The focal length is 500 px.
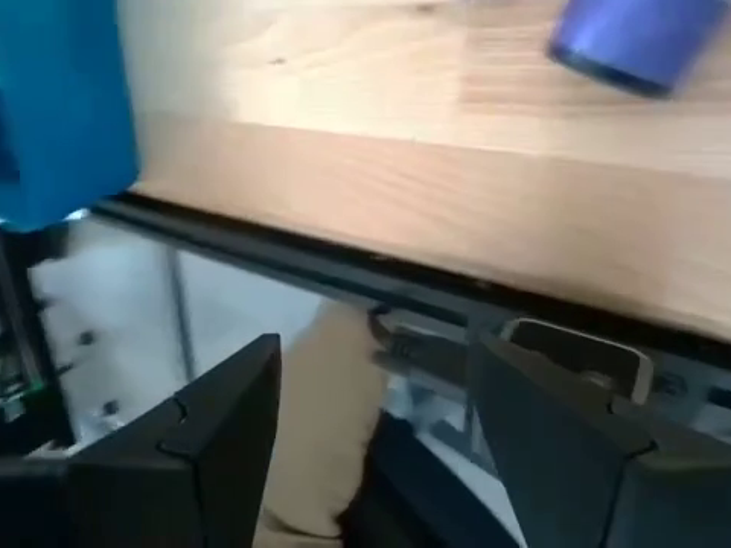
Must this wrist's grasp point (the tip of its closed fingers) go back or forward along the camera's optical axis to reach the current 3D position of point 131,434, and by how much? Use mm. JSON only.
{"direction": "back", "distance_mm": 49}

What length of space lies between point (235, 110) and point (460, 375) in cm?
15.6

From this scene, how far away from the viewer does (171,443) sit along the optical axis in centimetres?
5.9

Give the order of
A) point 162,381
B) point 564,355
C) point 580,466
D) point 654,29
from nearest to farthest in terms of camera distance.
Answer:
point 580,466 → point 654,29 → point 564,355 → point 162,381

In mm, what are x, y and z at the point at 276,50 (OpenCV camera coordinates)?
(-37, -93, 204)

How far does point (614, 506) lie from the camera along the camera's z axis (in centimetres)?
6.3

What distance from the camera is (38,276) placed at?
1.343 feet

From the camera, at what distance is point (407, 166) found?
0.634ft

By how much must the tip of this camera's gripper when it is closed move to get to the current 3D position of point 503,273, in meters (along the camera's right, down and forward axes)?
(0.048, -0.018, 0.080)

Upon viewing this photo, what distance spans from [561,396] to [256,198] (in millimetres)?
194

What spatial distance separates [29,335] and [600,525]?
49.8 cm

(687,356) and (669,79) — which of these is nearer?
(669,79)

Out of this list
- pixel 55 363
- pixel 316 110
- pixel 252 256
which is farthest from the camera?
pixel 55 363

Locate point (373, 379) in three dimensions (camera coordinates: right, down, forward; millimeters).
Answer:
(3, 49, 230)

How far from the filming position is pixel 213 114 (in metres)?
0.24

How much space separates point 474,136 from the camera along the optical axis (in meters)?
0.18

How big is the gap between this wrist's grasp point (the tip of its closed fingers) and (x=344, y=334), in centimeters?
12.6

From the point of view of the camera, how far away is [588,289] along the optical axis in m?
0.18

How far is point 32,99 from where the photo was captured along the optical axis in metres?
0.21

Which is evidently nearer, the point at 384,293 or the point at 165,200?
the point at 384,293

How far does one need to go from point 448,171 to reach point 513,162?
0.02 metres

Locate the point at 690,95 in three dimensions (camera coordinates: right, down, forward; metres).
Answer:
(0.089, -0.049, 0.141)

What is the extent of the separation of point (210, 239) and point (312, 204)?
0.07 meters

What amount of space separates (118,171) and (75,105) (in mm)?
41

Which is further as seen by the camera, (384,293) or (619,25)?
(384,293)

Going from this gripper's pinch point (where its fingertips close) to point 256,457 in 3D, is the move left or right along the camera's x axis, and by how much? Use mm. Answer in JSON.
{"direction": "left", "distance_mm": 22}

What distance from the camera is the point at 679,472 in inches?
2.13
